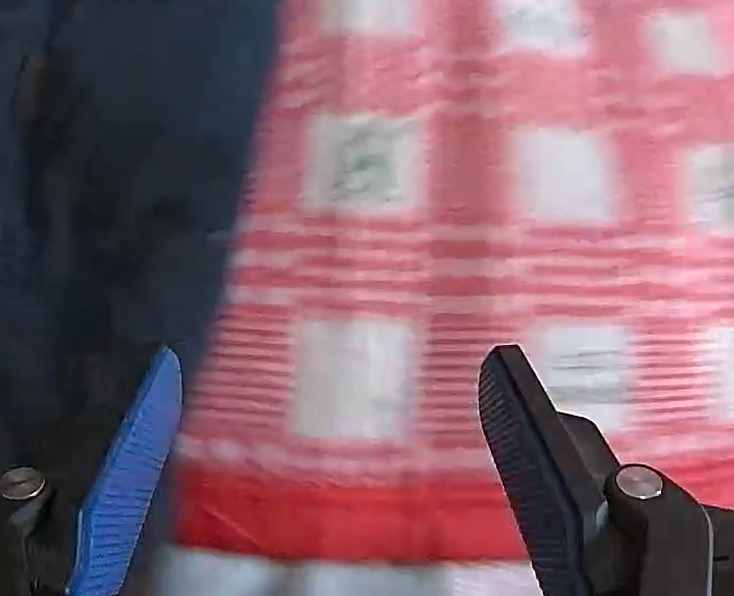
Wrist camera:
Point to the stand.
Can't see any stand
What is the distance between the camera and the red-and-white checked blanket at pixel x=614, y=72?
Approx. 26.4 cm
